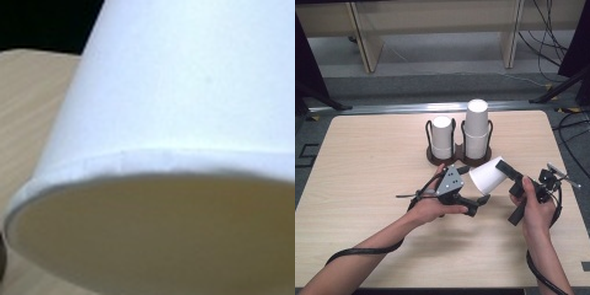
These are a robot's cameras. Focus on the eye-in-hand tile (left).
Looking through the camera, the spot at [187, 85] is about 7.4 cm away.
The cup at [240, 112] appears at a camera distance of 6.9 cm.
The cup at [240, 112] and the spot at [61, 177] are 2.7 cm apart.
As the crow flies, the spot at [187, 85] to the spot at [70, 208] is 2.6 cm.
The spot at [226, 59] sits 7.5 cm from the camera.
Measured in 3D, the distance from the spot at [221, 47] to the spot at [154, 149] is 2.1 cm.
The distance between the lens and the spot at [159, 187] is 6.9 cm.
